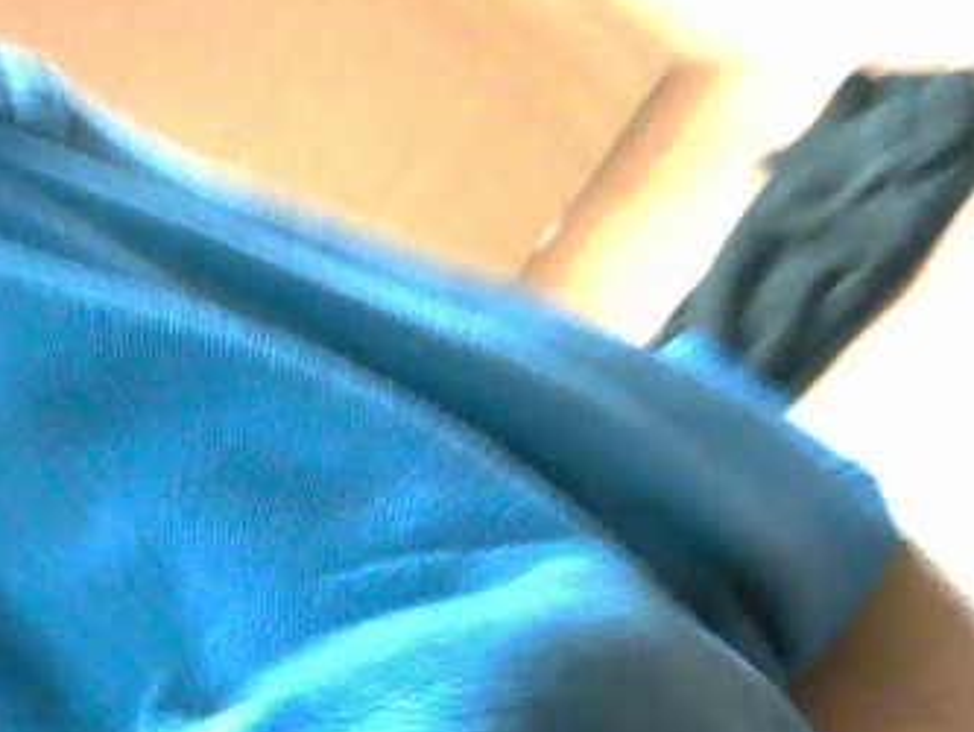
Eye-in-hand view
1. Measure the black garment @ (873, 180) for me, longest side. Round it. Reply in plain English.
I'd guess 17 cm.
